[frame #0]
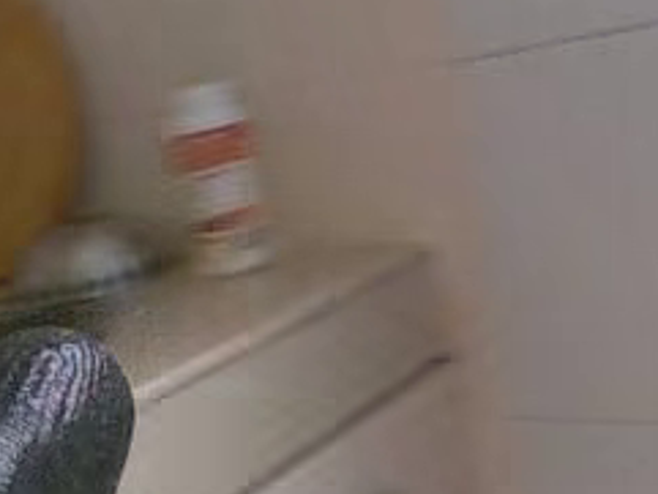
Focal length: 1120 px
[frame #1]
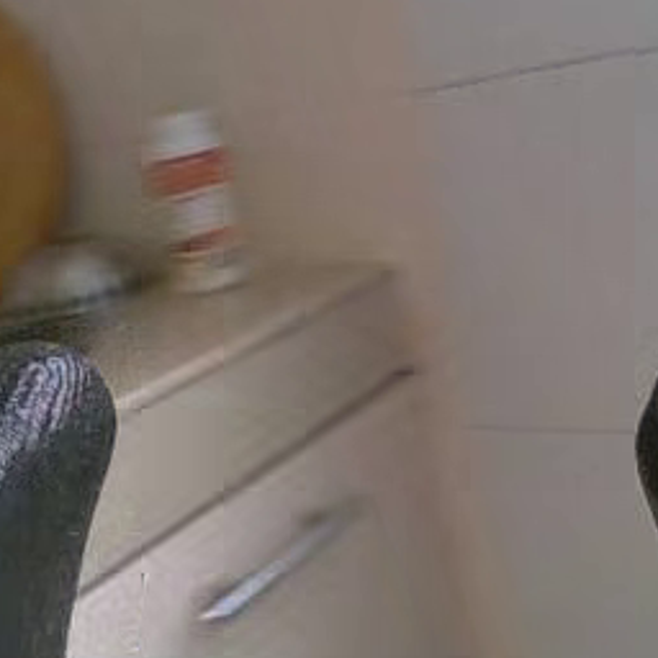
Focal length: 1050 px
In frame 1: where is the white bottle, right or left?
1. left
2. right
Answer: 1. left
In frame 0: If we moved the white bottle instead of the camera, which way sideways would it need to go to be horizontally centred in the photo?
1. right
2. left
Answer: 1. right
